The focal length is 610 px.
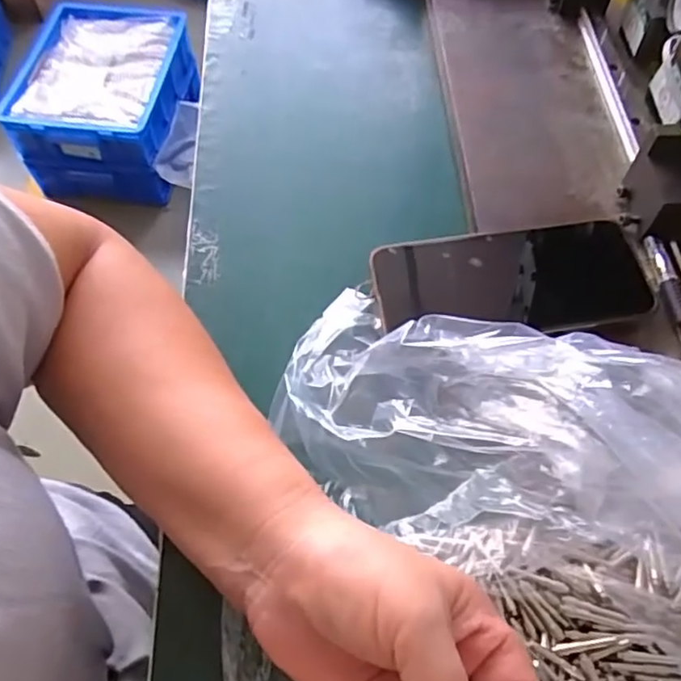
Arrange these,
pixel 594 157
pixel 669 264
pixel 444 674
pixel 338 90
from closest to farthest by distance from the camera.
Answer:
pixel 444 674
pixel 669 264
pixel 594 157
pixel 338 90

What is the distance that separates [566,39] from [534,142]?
0.407ft

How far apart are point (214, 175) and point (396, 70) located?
7.28 inches

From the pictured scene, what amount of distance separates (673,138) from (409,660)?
0.339 meters

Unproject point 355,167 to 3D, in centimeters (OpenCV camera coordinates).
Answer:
(1.4, -12.5, 45.8)

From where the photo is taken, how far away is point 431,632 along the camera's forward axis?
0.210 meters

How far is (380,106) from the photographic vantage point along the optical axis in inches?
19.49

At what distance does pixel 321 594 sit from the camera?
8.69 inches

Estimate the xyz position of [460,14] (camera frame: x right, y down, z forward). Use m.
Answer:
(0.105, -0.271, 0.527)

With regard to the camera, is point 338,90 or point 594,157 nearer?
point 594,157

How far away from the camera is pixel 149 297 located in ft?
1.066

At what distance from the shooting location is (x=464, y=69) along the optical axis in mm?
495

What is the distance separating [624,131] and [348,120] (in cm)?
20.6

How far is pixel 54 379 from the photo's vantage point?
31.9 centimetres

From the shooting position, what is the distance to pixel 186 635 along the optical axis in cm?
27.9

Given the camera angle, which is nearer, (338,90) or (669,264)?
(669,264)

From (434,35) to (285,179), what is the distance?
18.8 cm

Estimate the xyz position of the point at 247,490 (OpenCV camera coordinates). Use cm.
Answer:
(-3.7, 6.3, 25.1)

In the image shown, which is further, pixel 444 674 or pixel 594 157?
pixel 594 157

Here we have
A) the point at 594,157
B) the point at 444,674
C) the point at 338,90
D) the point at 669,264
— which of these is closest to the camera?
the point at 444,674

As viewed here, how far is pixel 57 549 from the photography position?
0.251 meters

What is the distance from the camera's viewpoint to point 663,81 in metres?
0.439

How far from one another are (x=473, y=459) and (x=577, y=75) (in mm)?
335
